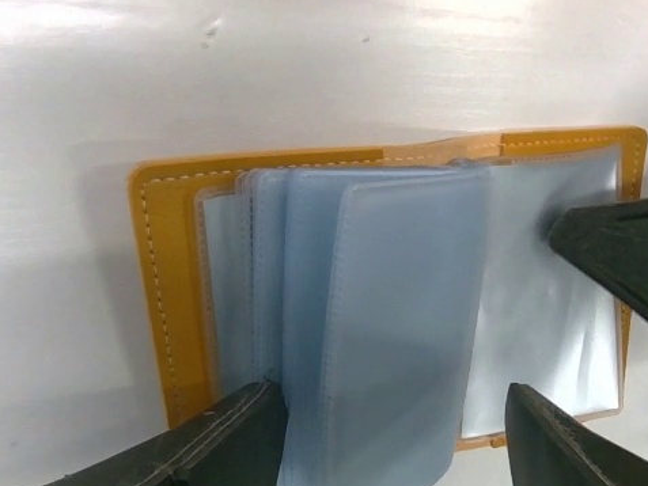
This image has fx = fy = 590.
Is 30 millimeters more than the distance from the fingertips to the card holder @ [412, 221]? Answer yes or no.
no
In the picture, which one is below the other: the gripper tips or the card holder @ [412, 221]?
the gripper tips
